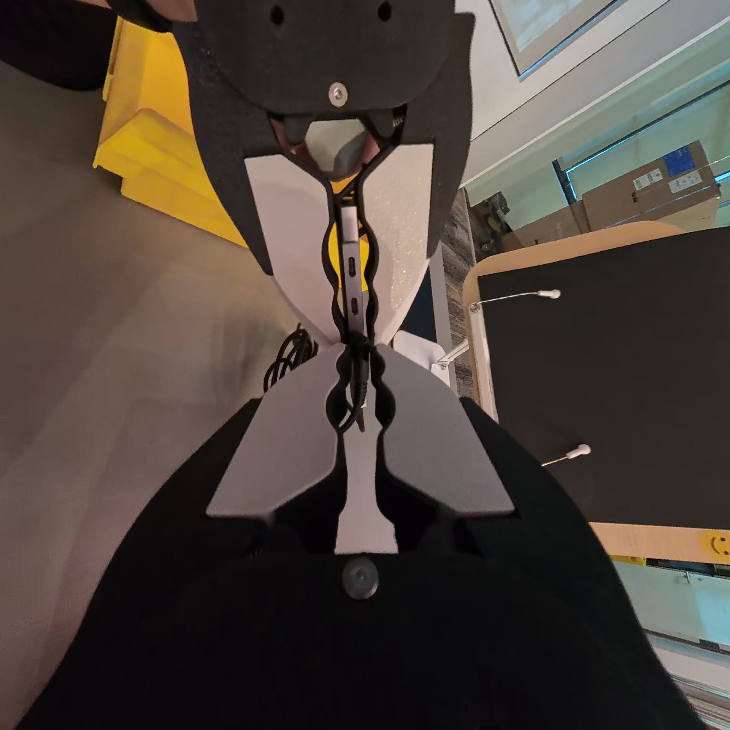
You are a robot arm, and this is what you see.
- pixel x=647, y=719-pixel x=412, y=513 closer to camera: pixel x=647, y=719
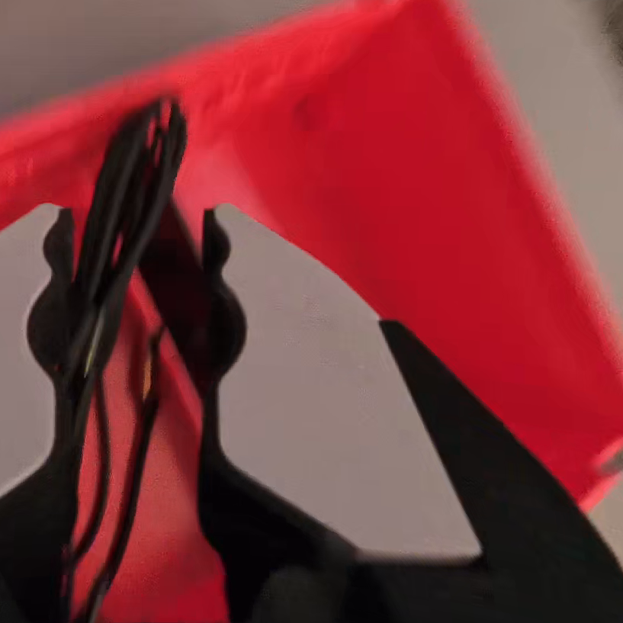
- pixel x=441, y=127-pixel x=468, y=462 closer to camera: pixel x=468, y=462
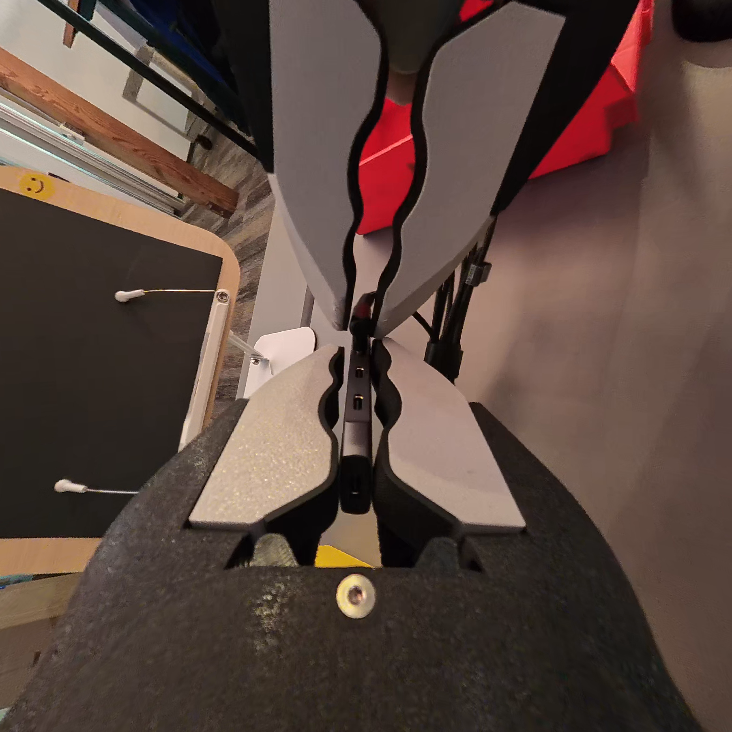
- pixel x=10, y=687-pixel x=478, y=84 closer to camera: pixel x=478, y=84
